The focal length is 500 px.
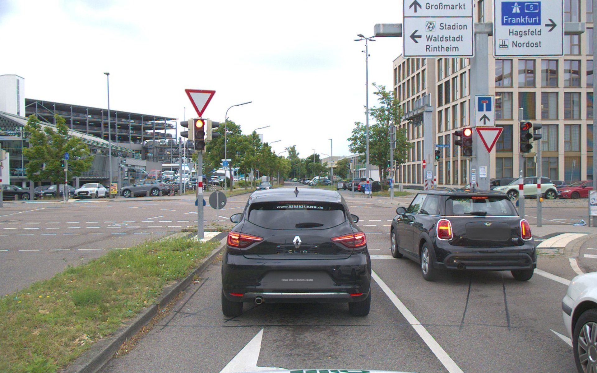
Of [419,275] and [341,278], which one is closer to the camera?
[341,278]

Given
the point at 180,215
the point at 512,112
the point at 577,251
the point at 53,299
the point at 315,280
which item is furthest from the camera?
the point at 512,112

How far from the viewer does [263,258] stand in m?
5.40

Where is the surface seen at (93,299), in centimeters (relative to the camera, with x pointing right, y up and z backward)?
(-238, -125, -569)

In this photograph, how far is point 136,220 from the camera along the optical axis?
20.2 m

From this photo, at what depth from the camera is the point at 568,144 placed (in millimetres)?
57876

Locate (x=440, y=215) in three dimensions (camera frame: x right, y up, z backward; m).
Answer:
(2.16, -0.48, -7.92)

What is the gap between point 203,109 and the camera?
1371 centimetres

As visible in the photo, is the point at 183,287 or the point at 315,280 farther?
the point at 183,287

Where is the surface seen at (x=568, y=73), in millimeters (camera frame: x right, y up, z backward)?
(30479, 12059, -57623)

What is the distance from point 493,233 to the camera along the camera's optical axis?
25.1 ft

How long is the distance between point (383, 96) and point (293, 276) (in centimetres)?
5343

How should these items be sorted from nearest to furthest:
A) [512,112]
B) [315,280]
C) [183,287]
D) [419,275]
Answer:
[315,280] < [183,287] < [419,275] < [512,112]

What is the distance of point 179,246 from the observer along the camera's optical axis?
34.6 ft

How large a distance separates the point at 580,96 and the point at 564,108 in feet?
7.12

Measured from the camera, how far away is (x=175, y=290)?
21.9 ft

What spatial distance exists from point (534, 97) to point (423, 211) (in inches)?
2176

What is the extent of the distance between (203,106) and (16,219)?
1330cm

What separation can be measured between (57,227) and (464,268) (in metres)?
15.5

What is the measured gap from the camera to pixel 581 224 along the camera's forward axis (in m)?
18.4

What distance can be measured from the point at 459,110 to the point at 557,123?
1183 centimetres

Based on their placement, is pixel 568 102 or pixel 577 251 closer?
pixel 577 251

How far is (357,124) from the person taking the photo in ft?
195
